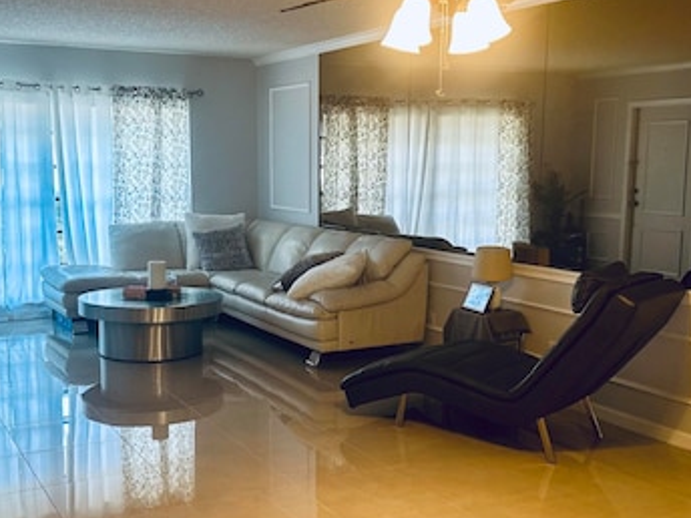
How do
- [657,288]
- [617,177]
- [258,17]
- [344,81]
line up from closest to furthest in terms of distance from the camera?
[657,288] → [617,177] → [258,17] → [344,81]

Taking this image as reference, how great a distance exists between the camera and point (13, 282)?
24.8 ft

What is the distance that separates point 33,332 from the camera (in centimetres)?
713

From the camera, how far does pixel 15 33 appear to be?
22.3 ft

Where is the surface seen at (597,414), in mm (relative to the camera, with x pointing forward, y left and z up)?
(4947, -1435, -891)

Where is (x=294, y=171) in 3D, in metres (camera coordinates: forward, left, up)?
(8.07, 0.48, 0.82)

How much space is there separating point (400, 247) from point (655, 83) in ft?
7.49

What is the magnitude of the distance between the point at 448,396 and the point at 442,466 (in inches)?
16.5

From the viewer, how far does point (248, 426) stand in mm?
4699

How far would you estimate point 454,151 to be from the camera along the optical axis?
243 inches

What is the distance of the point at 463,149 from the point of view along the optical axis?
6100mm

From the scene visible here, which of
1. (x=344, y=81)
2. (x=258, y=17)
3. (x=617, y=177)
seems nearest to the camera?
(x=617, y=177)

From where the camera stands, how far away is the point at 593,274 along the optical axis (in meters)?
4.65

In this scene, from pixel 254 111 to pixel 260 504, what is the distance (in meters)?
5.67

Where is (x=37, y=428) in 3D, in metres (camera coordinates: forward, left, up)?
(4.59, 1.68, -0.92)

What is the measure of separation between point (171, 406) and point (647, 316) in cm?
271

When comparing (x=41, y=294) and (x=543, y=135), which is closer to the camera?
(x=543, y=135)

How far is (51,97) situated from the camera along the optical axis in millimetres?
7610

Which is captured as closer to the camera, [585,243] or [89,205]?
[585,243]

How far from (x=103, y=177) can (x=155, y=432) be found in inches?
154

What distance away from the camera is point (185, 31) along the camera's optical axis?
6.67m

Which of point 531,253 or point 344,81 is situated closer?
point 531,253

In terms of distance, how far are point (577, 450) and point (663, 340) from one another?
739 millimetres
